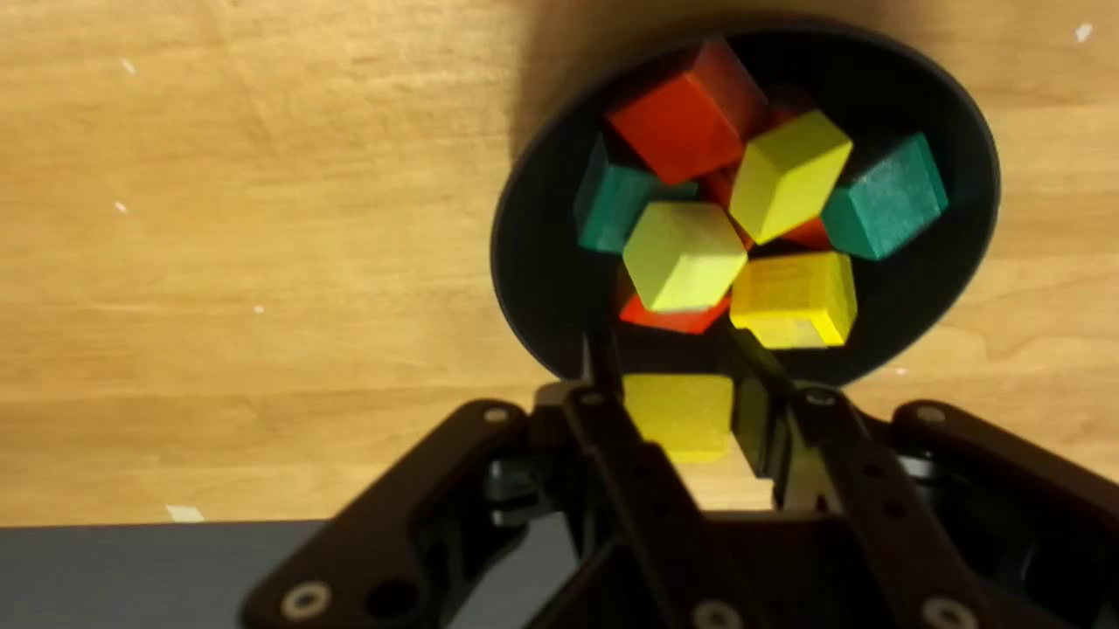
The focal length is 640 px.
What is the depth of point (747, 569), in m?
0.085
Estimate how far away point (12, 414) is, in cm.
40.1
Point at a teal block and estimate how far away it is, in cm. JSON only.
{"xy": [893, 202], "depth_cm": 22.2}
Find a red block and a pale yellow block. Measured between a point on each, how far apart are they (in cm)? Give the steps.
Red block: pixel (678, 127), depth ≈ 20.9 cm
Pale yellow block: pixel (684, 252), depth ≈ 22.5 cm
Gap in the image plane ≈ 4.0 cm
Depth gap = 22.5 - 20.9 = 1.6 cm
Total distance = sqrt(gap in the image plane^2 + depth gap^2) = sqrt(4.0^2 + 1.6^2) = 4.3 cm
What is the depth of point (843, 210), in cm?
22.6
